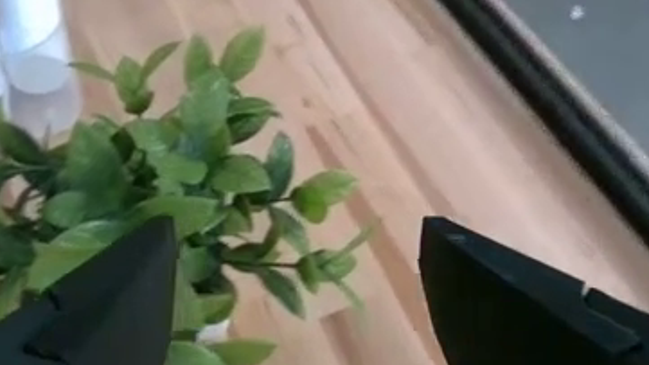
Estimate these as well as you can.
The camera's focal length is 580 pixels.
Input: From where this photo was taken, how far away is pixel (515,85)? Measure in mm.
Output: Maybe 397 millimetres.
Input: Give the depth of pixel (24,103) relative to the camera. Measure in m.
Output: Roughly 0.312 metres.
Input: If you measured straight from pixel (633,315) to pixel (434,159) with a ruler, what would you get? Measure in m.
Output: 0.295 metres or so.
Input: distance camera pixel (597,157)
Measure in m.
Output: Roughly 0.364 metres from the viewpoint.
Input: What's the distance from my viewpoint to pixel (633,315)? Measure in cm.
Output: About 7.4 centimetres from the camera.
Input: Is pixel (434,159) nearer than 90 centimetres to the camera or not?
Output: yes
